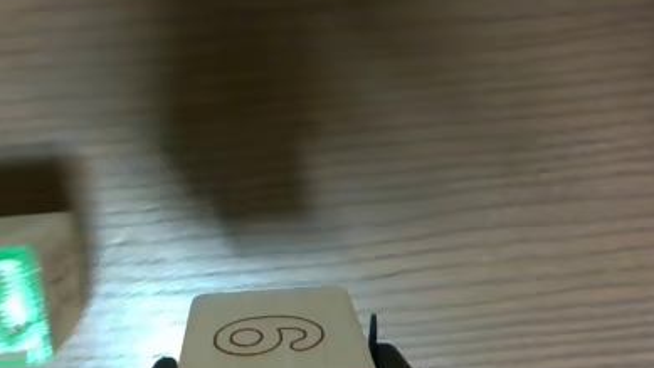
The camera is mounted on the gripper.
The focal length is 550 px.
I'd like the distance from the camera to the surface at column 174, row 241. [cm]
Maybe 14.2 cm.
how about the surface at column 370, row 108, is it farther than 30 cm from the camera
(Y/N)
N
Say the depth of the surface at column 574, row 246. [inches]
Approximately 6.4 in.
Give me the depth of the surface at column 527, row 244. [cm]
It's 15.9 cm away.
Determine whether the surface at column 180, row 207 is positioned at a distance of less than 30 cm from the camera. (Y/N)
Y
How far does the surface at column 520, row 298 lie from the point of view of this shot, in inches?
It's 6.4 in away.
